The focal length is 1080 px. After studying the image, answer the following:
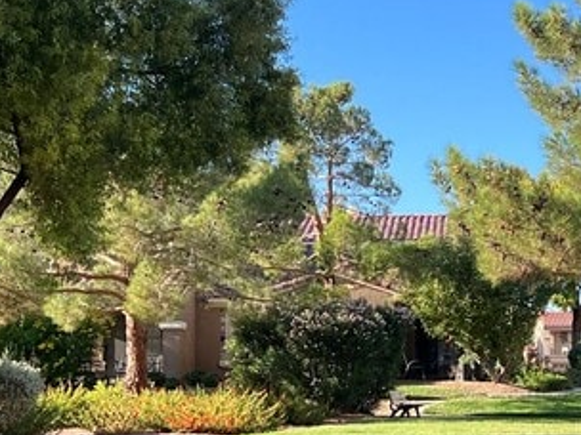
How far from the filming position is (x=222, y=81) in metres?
12.7

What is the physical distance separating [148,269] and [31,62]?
13.0 m

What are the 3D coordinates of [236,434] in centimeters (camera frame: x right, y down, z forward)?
(-97, 387, 1919)

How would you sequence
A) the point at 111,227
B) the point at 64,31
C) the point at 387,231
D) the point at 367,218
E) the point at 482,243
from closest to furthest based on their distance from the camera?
the point at 64,31 < the point at 482,243 < the point at 111,227 < the point at 367,218 < the point at 387,231

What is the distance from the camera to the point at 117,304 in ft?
86.7

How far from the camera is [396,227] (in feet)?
144

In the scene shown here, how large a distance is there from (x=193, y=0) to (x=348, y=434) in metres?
8.51

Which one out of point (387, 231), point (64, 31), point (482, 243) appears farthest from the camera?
point (387, 231)

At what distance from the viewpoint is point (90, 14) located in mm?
11198

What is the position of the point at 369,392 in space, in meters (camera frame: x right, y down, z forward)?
(1.78, 3.95, 24.07)

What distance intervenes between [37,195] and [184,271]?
11.8 meters

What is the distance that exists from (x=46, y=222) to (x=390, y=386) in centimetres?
1380

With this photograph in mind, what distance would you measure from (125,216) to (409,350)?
68.4 ft

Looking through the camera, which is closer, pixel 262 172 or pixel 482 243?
pixel 482 243

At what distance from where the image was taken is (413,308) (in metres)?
29.3

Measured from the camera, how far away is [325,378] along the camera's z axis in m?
23.3

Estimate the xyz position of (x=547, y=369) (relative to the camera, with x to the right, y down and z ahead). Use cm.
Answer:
(1012, 599, 4150)

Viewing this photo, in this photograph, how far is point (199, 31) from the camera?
12507 mm

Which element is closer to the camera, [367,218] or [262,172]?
[262,172]

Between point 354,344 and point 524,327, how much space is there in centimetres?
900

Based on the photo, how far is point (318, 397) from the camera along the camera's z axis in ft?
76.4

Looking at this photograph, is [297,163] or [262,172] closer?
[262,172]

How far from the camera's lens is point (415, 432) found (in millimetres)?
18366
